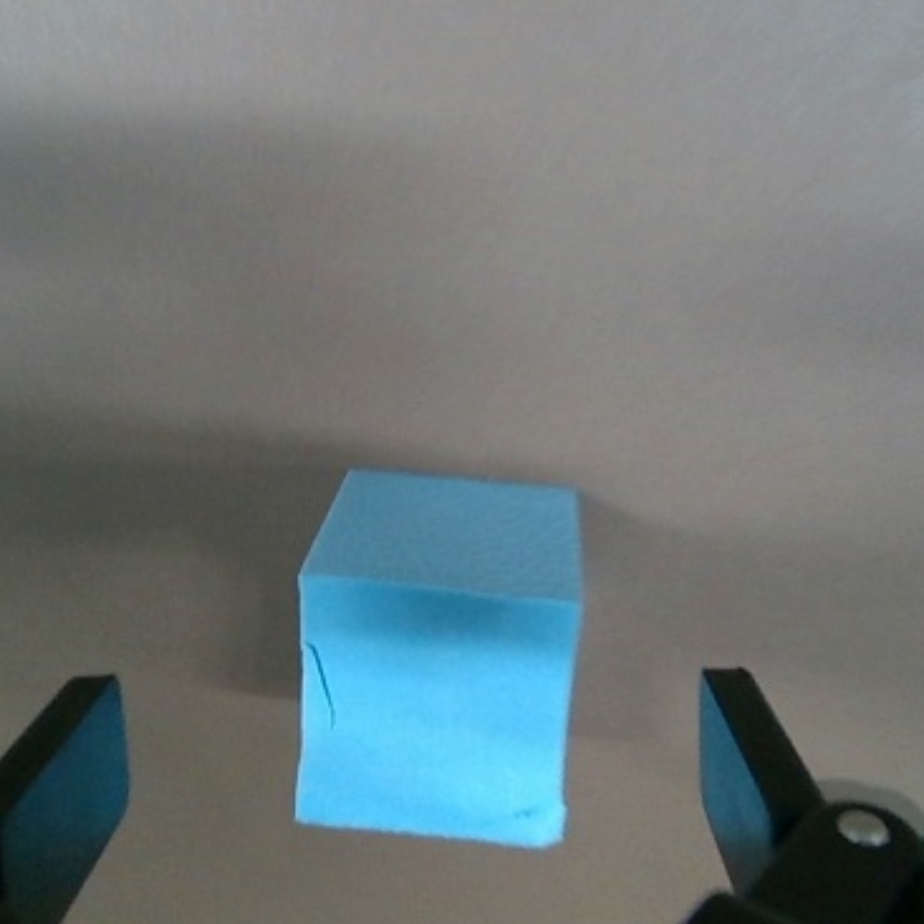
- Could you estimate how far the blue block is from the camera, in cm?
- ~19.6 centimeters
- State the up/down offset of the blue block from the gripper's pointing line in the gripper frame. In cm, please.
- Up 0.6 centimeters
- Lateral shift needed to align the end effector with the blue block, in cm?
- Right 0.4 centimeters
